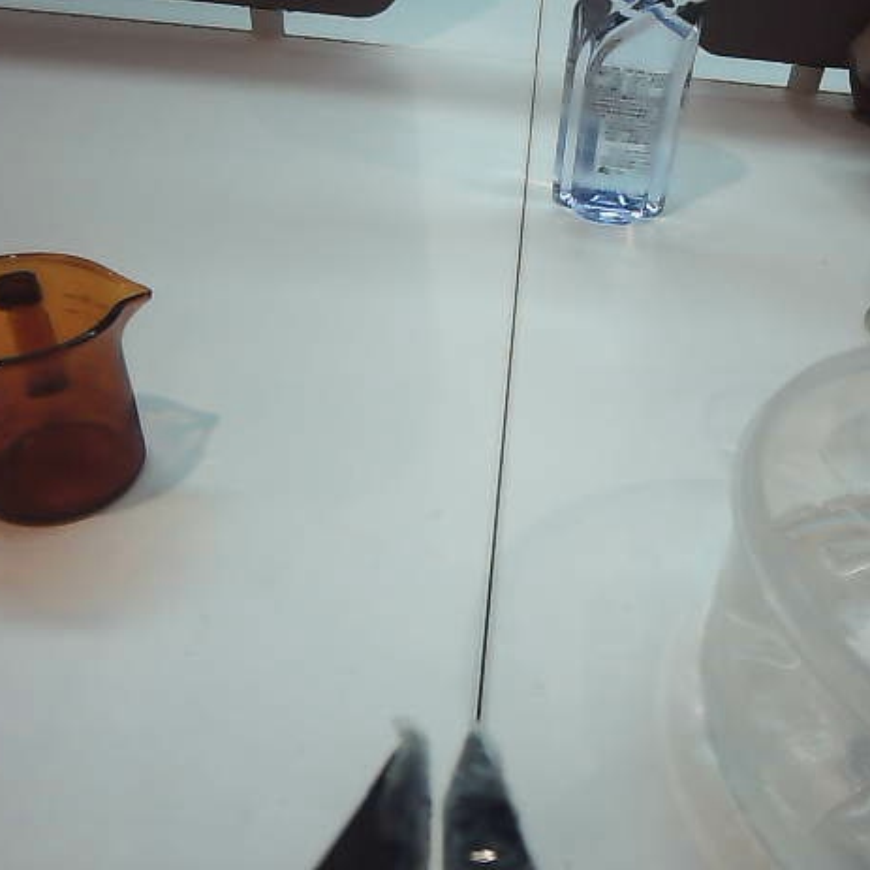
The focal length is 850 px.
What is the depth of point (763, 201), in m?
0.487
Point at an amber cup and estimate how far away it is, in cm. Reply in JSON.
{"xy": [19, 333], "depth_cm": 25.2}
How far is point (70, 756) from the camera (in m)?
0.202
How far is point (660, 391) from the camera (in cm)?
33.7
